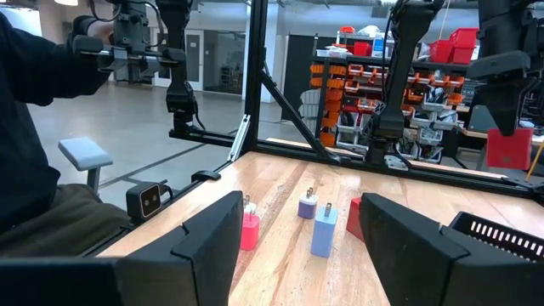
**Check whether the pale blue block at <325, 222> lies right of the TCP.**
Yep

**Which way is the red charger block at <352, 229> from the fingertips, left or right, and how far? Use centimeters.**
Right by 11.8 centimeters

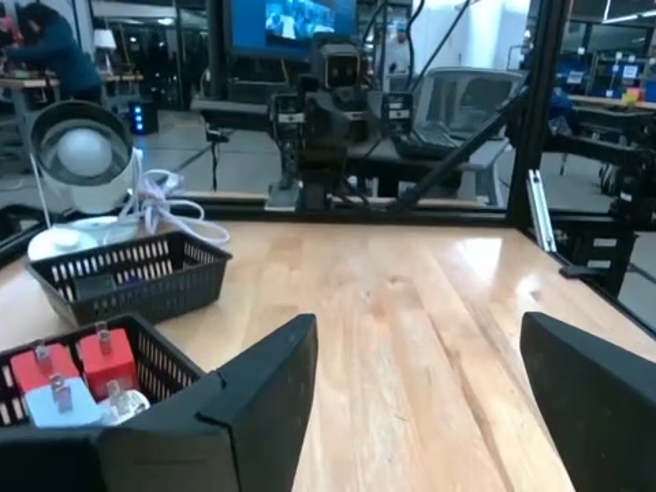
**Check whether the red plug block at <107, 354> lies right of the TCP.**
Nope

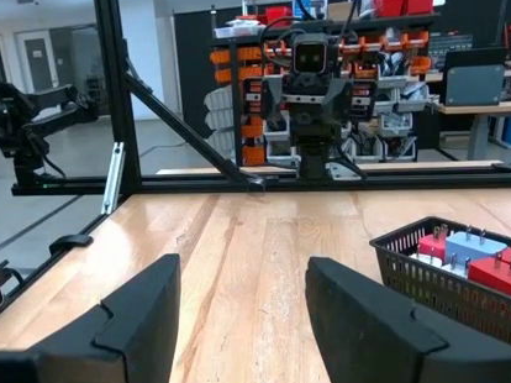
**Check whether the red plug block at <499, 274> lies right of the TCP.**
Yep

